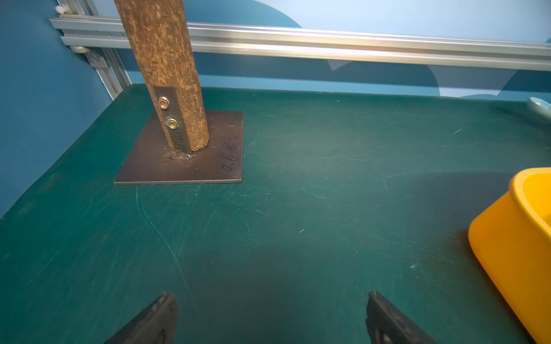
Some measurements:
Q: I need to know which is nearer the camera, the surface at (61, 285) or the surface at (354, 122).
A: The surface at (61, 285).
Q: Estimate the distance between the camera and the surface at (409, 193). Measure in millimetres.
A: 221 mm.
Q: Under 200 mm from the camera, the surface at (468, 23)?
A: No.
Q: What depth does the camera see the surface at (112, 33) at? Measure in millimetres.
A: 278 mm.
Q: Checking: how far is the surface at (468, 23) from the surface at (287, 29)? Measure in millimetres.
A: 300 mm.
